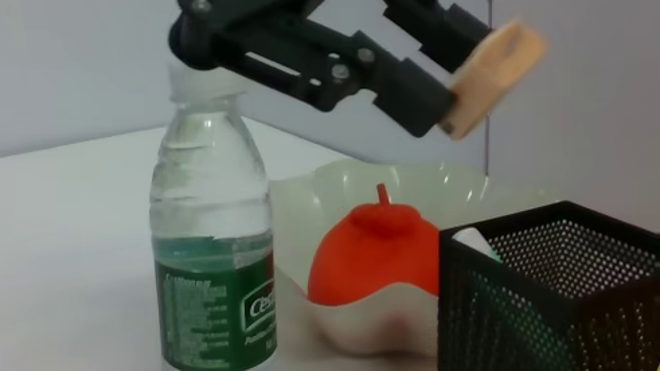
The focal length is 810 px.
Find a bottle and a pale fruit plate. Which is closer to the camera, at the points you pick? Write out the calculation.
Bottle: pixel (210, 215), depth: about 37.6 cm
Pale fruit plate: pixel (452, 195), depth: about 57.8 cm
Depths: 37.6 < 57.8
Closer to the camera: bottle
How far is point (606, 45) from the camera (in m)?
0.527
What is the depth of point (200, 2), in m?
0.249
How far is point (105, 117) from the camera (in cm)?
92.7
